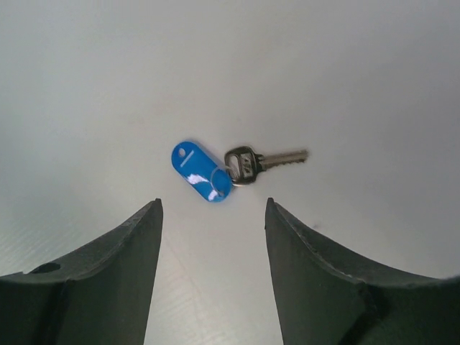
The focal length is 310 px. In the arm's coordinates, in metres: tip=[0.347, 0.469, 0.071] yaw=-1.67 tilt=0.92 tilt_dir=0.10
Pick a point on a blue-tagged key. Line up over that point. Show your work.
Blue-tagged key: pixel (208, 177)
Spot straight below the gripper: (235, 198)
Gap right in the image ≈ -0.016 m
Gap up in the image ≈ 0.013 m
Image right, in the arm's axes = (cos(yaw), sin(yaw)) = (cos(-1.67), sin(-1.67)) = (-0.099, -0.995)
Image up, in the arm's axes = (-sin(yaw), cos(yaw)) = (0.995, -0.099)
Move = gap right · image right + gap up · image up = -0.016 · (-0.099, -0.995) + 0.013 · (0.995, -0.099) = (0.015, 0.015) m
Goal = tip + move = (0.347, 0.469) + (0.015, 0.015) = (0.362, 0.484) m
Length of the move = √(0.015² + 0.015²) = 0.021 m
Already lined up (within 0.02 m)? 0.021 ≥ 0.02, so no
